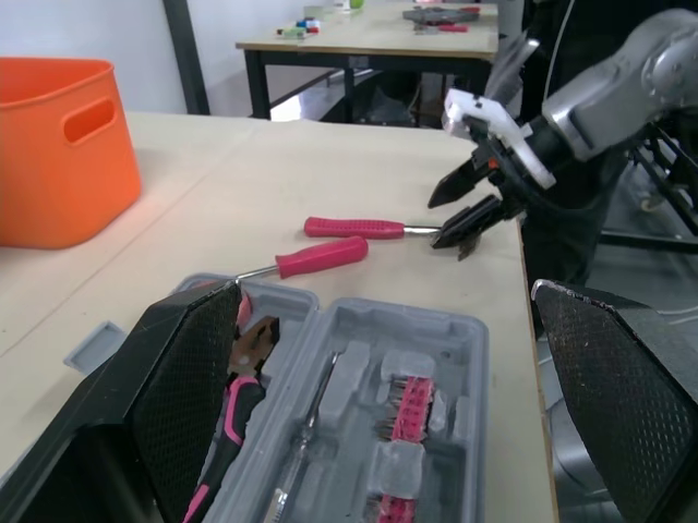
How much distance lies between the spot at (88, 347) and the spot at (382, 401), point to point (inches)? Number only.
7.9
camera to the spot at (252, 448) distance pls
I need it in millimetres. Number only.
235
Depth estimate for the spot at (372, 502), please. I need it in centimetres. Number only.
21.8
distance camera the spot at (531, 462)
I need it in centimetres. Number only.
24.7
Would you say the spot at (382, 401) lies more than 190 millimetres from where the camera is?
yes
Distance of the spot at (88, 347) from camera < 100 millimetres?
no
